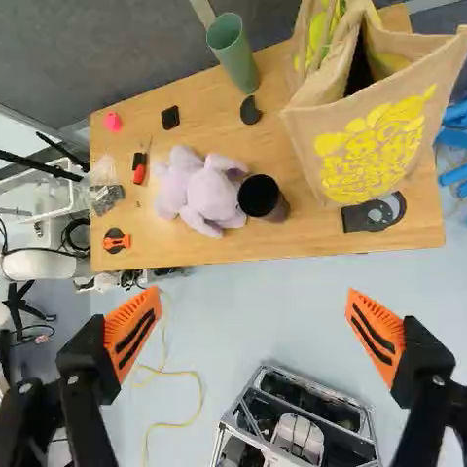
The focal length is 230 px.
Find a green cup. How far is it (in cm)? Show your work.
Pixel: (227, 39)
Endpoints: (219, 59), (250, 49)
Apparent span = √((250 − 219)² + (59 − 49)²) = 33 px
Real span ≈ 7.8 cm
Depth = focal length × real span / apparent span = 230 × 7.8 / 33 = 54.4 cm
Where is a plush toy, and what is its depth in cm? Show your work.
Pixel: (198, 190)
Endpoints: (191, 225), (207, 156)
Apparent span = √((207 − 191)² + (225 − 156)²) = 71 px
Real span ≈ 16.6 cm
Depth = focal length × real span / apparent span = 230 × 16.6 / 71 = 53.8 cm
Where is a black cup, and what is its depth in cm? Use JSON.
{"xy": [261, 198], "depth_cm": 56.6}
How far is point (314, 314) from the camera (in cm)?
127.3
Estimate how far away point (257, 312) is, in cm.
137.0
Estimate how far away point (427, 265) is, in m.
1.123
